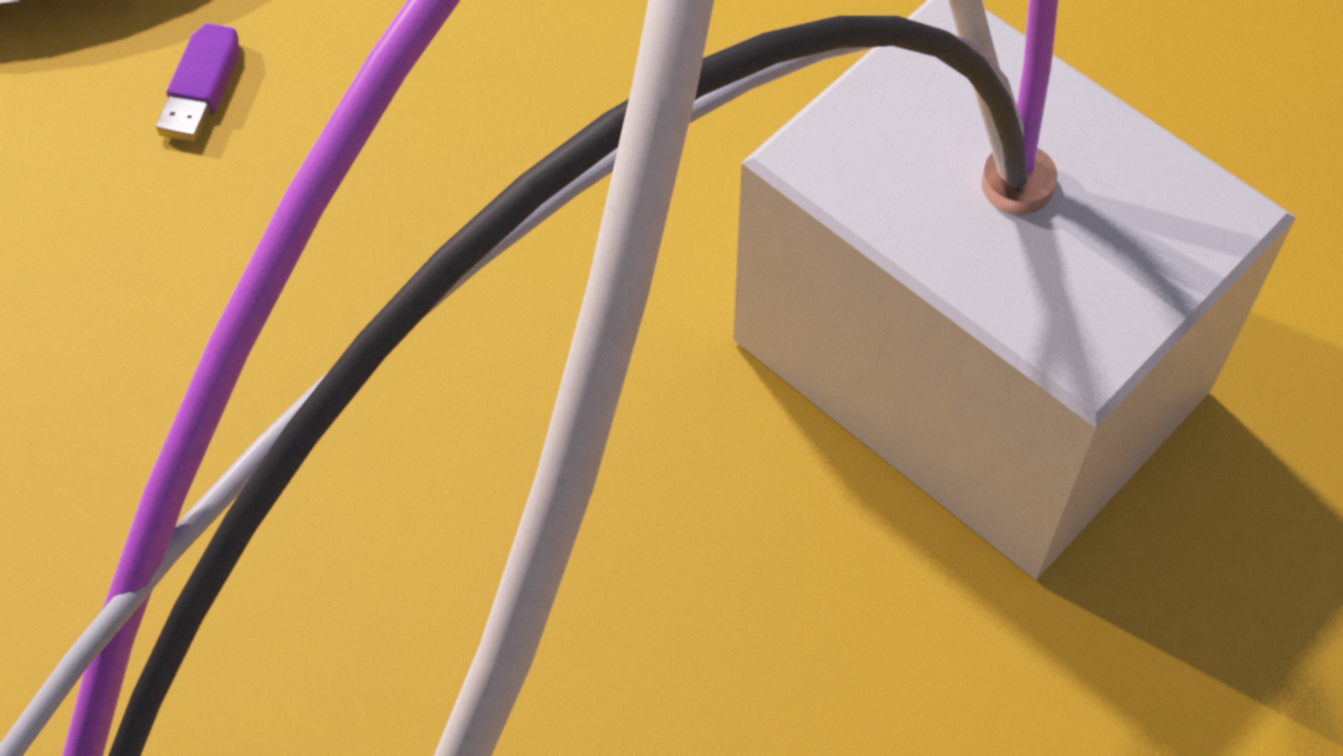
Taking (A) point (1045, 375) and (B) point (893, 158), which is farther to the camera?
(B) point (893, 158)

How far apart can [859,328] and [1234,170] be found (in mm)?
156

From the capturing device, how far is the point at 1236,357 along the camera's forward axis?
1.713ft

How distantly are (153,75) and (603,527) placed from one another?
20.6cm

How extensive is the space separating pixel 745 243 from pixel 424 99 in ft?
0.454

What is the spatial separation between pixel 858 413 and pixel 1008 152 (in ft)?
0.357

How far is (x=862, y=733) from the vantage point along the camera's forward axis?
468mm

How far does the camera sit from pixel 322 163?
275 mm

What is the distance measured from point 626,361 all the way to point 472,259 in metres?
0.048

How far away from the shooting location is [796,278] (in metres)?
0.472

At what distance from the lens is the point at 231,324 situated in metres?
0.279

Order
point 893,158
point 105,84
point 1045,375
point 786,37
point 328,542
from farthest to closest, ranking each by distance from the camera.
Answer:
point 105,84 → point 328,542 → point 893,158 → point 1045,375 → point 786,37

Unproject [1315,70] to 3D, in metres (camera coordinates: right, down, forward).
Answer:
(0.195, -0.093, 0.573)

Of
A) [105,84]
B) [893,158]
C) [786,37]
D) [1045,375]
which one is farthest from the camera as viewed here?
[105,84]

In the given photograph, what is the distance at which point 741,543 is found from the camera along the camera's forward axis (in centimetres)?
49.4

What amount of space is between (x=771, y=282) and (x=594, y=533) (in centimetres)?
8.1

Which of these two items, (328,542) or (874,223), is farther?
(328,542)

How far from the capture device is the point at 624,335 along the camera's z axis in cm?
20.7

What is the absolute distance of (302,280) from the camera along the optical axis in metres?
0.536

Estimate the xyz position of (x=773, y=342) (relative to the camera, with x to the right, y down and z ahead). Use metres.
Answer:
(0.027, -0.010, 0.506)

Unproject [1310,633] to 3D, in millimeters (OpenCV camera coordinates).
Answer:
(163, 65, 481)

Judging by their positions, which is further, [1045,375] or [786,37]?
[1045,375]

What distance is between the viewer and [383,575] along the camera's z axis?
0.490 meters
